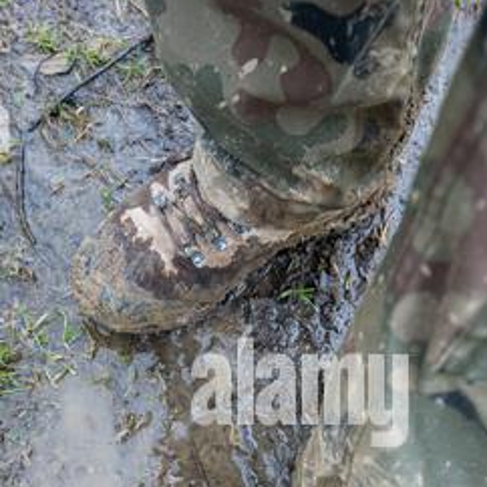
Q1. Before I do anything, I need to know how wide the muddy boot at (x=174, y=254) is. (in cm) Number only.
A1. 11.6

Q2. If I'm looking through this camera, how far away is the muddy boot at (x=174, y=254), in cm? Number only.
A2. 112.9

